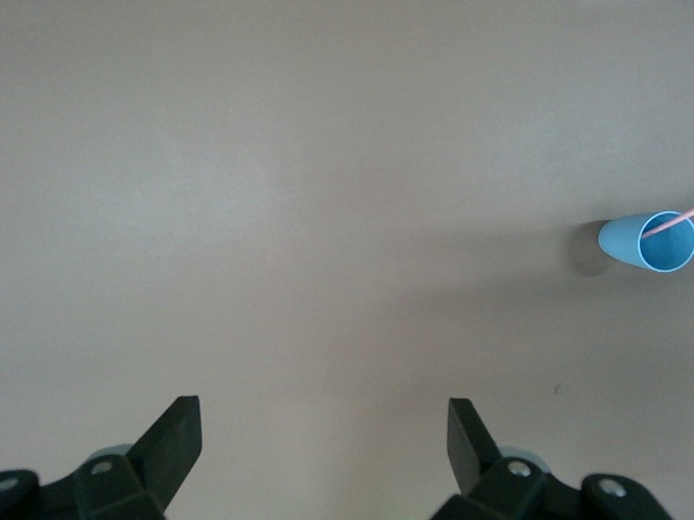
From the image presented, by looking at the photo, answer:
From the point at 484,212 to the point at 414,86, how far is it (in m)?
0.21

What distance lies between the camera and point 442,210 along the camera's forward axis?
0.62 m

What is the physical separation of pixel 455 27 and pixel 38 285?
71.3 cm

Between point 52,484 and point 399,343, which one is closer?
point 52,484

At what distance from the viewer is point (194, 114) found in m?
0.59

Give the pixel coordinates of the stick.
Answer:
[683,217]

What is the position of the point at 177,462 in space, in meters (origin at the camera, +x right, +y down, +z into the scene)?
(-0.055, 0.063, 0.133)

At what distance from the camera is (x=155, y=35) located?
580 mm

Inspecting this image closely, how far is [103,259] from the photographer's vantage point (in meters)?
0.61

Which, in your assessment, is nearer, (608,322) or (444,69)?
(444,69)

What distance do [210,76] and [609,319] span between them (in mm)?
693

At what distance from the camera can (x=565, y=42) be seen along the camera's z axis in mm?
592

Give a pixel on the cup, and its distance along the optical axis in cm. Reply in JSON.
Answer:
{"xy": [651, 241], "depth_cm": 60.0}

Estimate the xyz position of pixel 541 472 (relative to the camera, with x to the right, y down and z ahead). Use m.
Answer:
(0.047, 0.051, 0.103)

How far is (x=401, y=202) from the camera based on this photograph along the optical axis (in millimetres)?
615

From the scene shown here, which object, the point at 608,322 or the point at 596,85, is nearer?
the point at 596,85

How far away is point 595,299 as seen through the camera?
0.64 m

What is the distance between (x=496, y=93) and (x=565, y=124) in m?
0.11

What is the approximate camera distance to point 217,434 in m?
0.65
